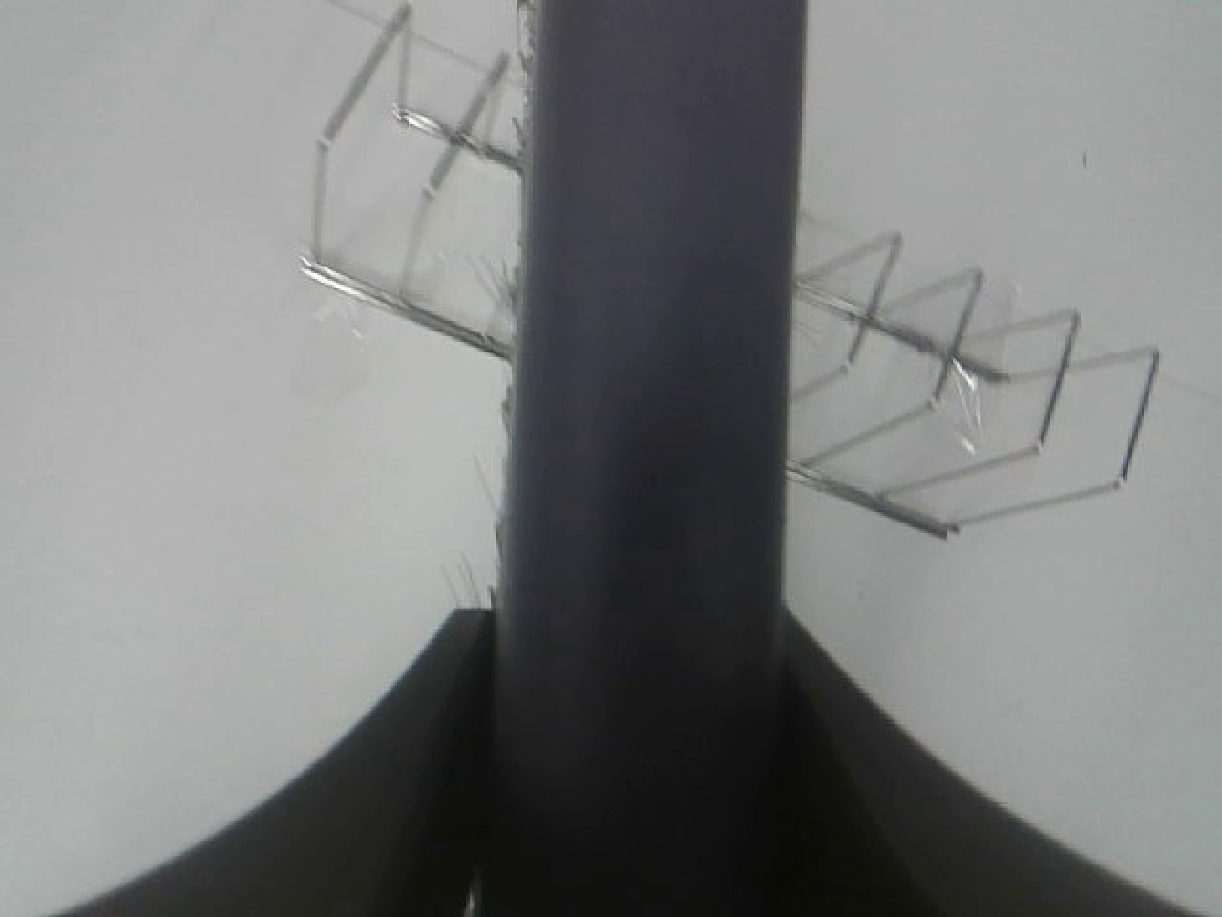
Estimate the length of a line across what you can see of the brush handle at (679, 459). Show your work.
Real size ≈ 2.9 cm
Opposite edges: (509, 452), (784, 464)
Size in pixels = √((784 − 509)² + (464 − 452)²) = 275 px
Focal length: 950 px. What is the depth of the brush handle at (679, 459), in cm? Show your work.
Distance from the camera = focal length × real size ÷ size in pixels = 950 × 2.9 ÷ 275 = 10.0 cm
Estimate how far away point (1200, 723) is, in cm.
44.0
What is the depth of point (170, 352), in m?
0.364
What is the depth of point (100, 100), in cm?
37.6
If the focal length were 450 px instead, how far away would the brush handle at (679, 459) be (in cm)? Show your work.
Distance from the camera = focal length × real size ÷ size in pixels = 450 × 2.9 ÷ 275 = 4.7 cm
